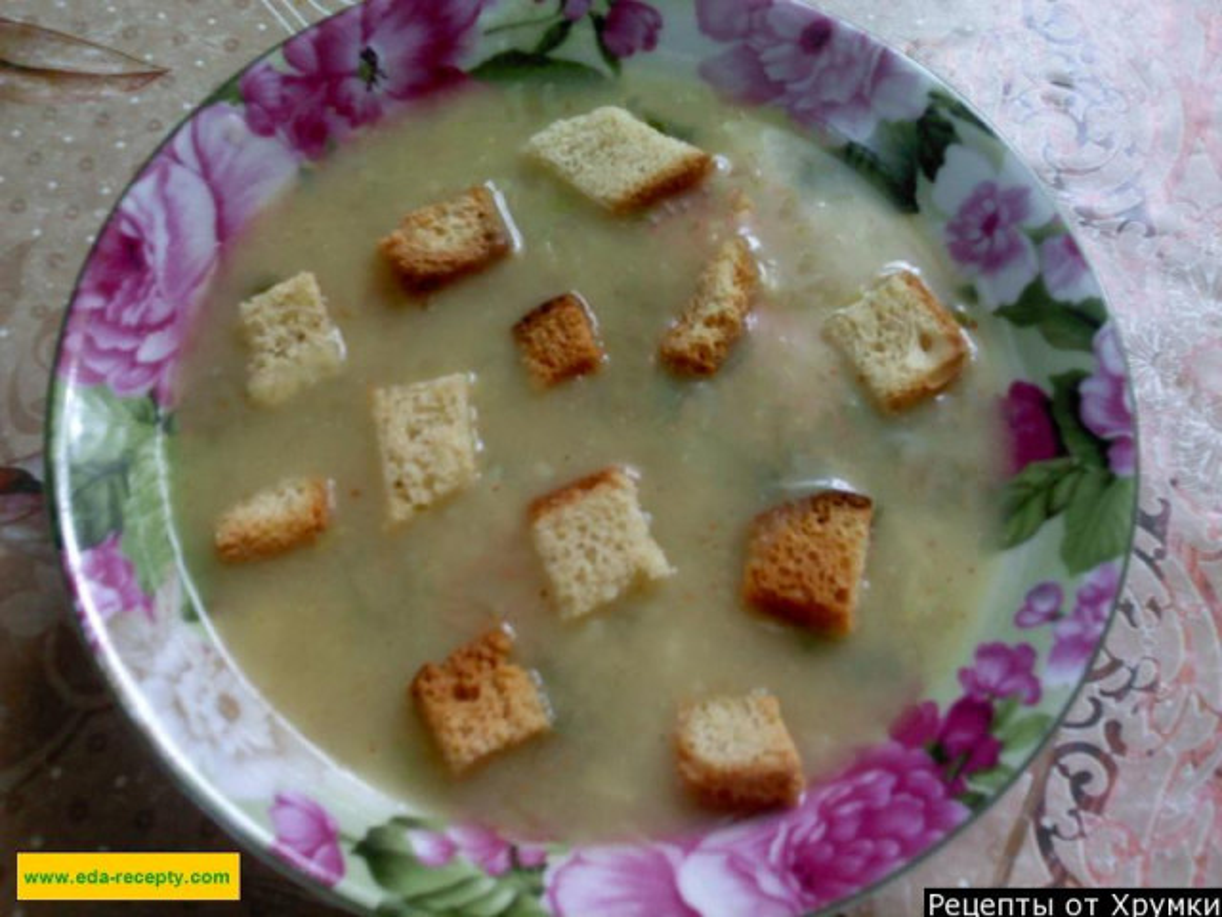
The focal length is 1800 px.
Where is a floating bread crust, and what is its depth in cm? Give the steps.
Position in the image: (617, 159)
Edge pixels: (529, 142), (705, 174)
Apparent size = √((705 − 529)² + (174 − 142)²) = 179 px
Real size ≈ 3.5 cm
Depth = focal length × real size ÷ apparent size = 1800 × 3.5 ÷ 179 = 35.2 cm
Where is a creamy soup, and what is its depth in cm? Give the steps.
Position in the image: (571, 430)
Edge pixels: (176, 470), (995, 459)
Apparent size = √((995 − 176)² + (470 − 459)²) = 819 px
Real size ≈ 14.7 cm
Depth = focal length × real size ÷ apparent size = 1800 × 14.7 ÷ 819 = 32.3 cm
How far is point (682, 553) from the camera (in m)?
0.316
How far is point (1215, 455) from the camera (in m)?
0.351
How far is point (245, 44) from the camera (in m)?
0.396
